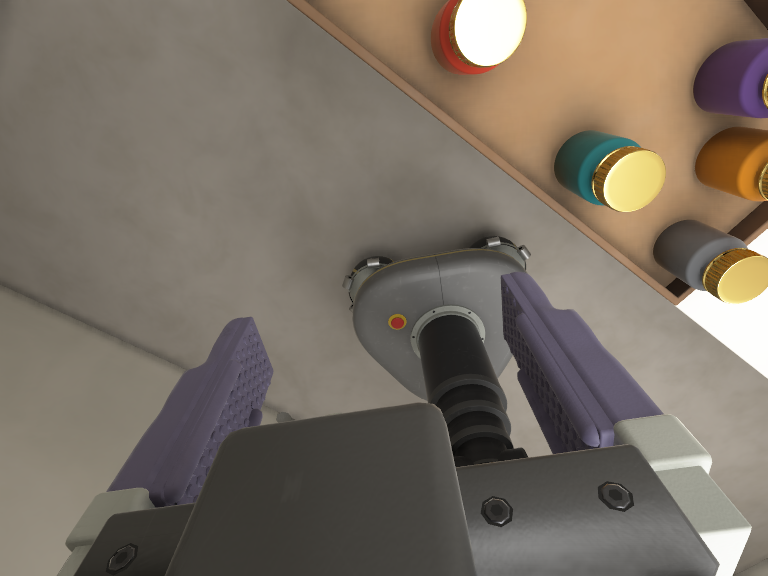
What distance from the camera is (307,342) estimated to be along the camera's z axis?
138.1 cm

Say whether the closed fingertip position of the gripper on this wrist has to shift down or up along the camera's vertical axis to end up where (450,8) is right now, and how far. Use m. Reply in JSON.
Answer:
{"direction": "up", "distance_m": 0.207}

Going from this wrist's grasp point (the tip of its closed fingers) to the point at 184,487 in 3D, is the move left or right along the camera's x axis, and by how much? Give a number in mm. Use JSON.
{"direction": "left", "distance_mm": 45}

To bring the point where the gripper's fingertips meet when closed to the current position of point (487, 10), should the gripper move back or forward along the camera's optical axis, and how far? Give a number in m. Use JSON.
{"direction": "forward", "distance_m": 0.095}

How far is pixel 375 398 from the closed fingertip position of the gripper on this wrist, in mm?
1408

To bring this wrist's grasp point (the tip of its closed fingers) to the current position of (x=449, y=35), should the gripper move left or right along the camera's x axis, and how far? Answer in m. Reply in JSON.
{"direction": "right", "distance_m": 0.046}

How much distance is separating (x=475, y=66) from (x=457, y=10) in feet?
0.118

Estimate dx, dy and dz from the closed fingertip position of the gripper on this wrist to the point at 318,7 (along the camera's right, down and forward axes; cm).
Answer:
(-5.1, -24.1, 16.5)

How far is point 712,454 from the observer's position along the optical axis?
1.690m

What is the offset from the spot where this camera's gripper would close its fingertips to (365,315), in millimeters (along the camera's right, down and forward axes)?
(-46, 56, 874)

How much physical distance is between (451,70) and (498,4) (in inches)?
2.90

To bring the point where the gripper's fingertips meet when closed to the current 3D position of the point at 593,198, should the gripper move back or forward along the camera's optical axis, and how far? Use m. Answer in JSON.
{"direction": "forward", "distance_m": 0.180}

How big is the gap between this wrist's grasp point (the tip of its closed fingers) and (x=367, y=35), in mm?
285

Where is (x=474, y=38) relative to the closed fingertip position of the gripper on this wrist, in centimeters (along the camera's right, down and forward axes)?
(6.0, -17.7, 10.2)

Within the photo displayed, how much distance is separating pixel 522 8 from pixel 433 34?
81 millimetres

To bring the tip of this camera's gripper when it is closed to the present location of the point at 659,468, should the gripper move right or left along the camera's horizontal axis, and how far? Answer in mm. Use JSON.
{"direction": "right", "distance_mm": 51}

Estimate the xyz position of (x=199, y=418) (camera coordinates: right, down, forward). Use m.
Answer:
(-0.050, 0.035, 0.108)

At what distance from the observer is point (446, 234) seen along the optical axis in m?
1.207

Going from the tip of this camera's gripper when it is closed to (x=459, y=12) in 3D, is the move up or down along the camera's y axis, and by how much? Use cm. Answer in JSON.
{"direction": "up", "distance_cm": 18.9}

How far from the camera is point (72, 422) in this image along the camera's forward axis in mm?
1078
